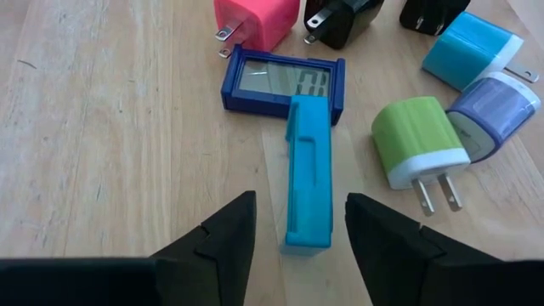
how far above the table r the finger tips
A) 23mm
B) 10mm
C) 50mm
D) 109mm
A)
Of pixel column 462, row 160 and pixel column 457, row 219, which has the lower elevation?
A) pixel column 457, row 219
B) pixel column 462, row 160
A)
